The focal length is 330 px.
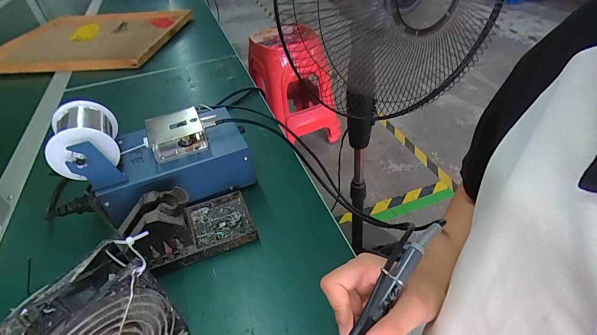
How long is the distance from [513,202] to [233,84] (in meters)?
0.634

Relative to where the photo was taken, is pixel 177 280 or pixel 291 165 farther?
pixel 291 165

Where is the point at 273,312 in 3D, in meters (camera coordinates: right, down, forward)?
(-0.025, 0.142, 0.321)

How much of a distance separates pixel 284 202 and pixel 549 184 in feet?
0.981

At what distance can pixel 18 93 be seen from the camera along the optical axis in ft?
2.613

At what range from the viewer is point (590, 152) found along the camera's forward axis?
176mm

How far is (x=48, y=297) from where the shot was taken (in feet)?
0.708

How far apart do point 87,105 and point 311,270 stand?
0.322m

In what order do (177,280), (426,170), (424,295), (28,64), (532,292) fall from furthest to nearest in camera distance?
(426,170)
(28,64)
(177,280)
(424,295)
(532,292)

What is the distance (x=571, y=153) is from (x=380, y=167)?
1.452m

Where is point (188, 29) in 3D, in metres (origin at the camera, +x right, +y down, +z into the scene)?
(-0.351, -0.439, 1.047)

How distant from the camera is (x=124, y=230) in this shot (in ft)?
1.193

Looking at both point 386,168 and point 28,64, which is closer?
point 28,64

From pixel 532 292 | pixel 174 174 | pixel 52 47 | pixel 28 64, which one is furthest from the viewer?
pixel 52 47

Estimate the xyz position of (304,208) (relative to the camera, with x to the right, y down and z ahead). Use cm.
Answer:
(0.7, 5.4, 43.0)

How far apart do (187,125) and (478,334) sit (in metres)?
0.360

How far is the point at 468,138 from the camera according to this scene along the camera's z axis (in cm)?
173.3

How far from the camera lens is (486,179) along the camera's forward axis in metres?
0.288

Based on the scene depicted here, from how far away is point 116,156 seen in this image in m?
0.373

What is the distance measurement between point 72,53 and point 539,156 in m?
1.204

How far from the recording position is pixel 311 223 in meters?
0.409

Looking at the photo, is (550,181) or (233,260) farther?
(233,260)

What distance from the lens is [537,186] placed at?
7.89 inches
